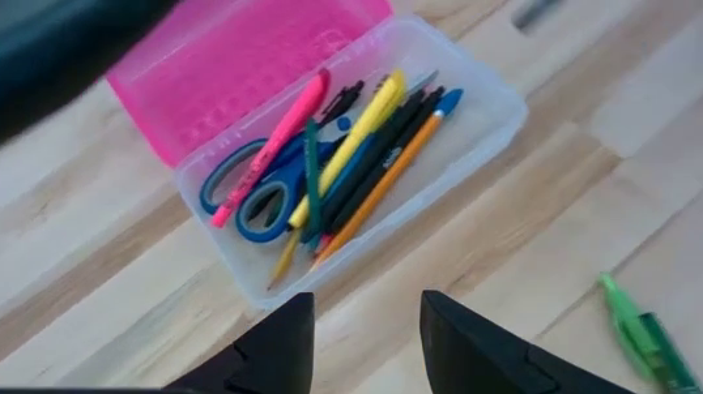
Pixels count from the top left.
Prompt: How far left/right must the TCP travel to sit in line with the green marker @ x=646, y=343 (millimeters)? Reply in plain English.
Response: The lateral offset of the green marker @ x=646, y=343 from the gripper fingertips is 161 millimeters to the right.

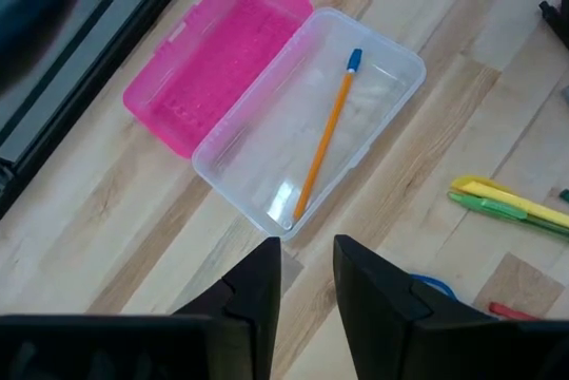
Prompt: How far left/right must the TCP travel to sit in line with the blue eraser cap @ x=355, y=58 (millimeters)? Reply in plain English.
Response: The lateral offset of the blue eraser cap @ x=355, y=58 from the gripper fingertips is 70 millimeters to the right.

